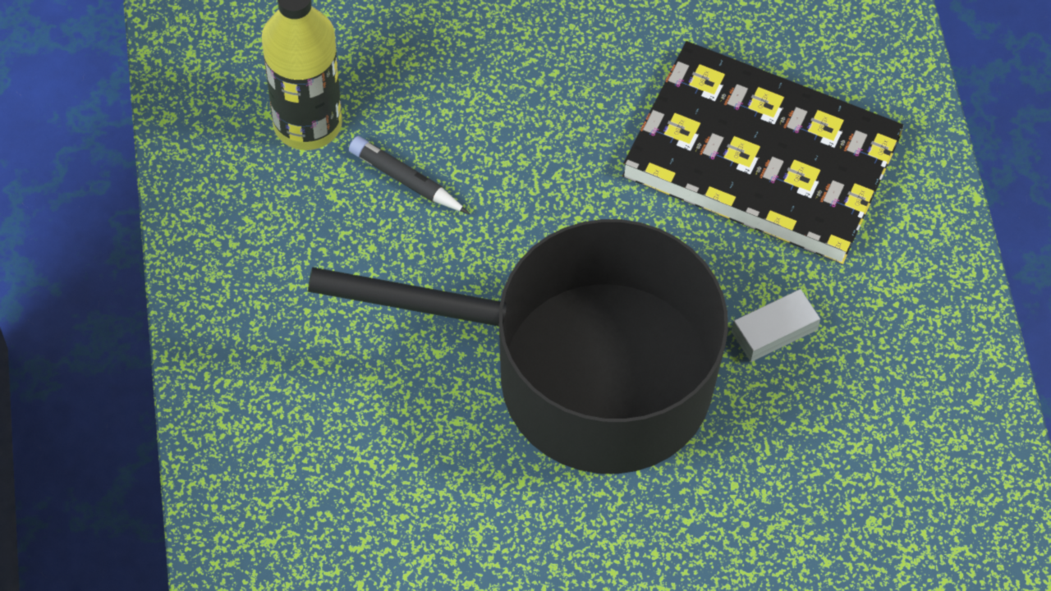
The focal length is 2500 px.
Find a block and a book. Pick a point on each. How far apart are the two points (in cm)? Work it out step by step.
Block: pixel (775, 325), depth: about 227.7 cm
Book: pixel (763, 151), depth: about 236.3 cm
Gap across the image: about 16.4 cm
Depth gap = 236.3 - 227.7 = 8.6 cm
Total distance = sqrt(gap across the image^2 + depth gap^2) = sqrt(16.4^2 + 8.6^2) = 18.5 cm
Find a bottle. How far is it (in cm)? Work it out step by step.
Pixel: (302, 75)
Edge pixels: (267, 77), (338, 71)
Size in pixels = sqrt((338 - 267)^2 + (77 - 71)^2) = 71 px
Real size: about 6.5 cm
Distance = focal length * real size / size in pixels = 2500 * 6.5 / 71 = 228.9 cm
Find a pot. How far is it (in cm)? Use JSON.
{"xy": [591, 340], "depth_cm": 228.8}
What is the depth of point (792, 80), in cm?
243.1
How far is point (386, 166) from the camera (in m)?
2.358
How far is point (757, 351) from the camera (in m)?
2.271
